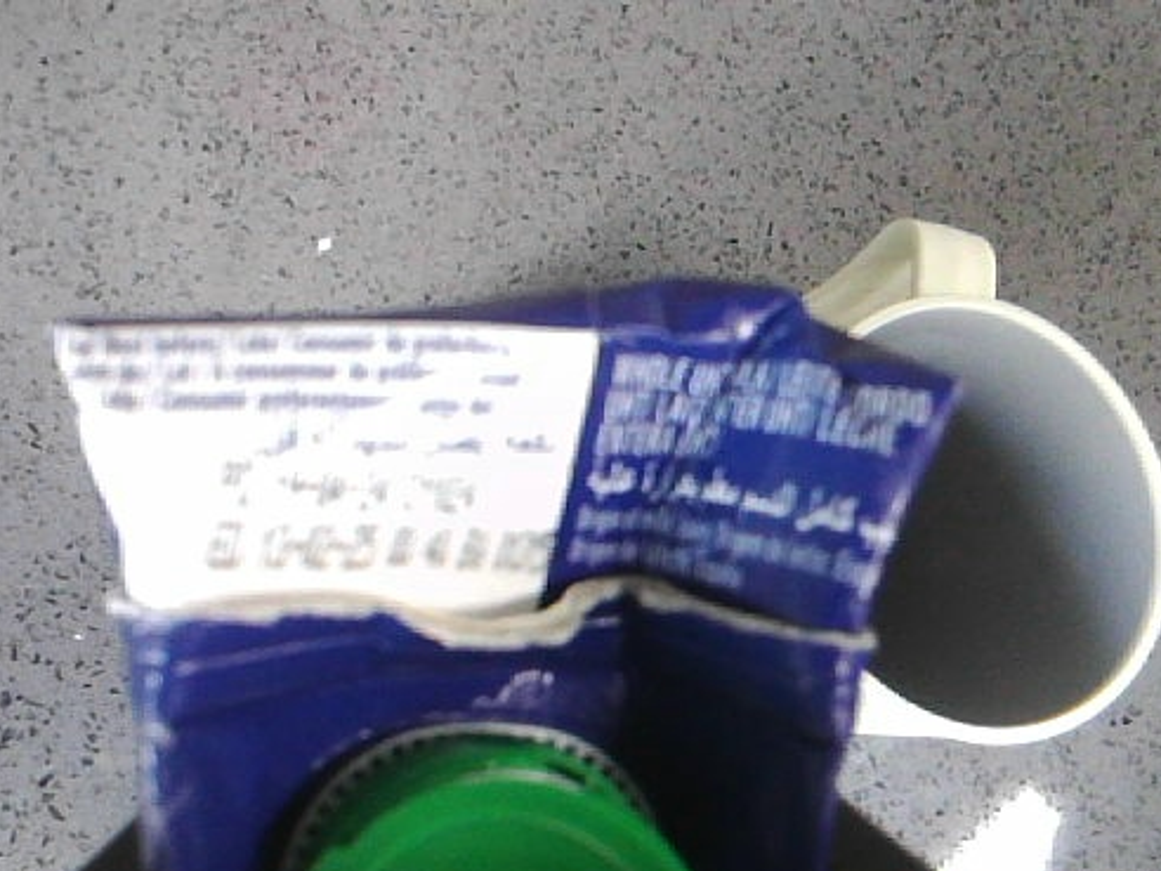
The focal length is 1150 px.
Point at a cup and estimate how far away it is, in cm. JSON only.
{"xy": [1032, 567], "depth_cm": 25.0}
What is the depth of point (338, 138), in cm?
31.5
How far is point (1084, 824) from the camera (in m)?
0.318
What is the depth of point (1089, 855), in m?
0.316
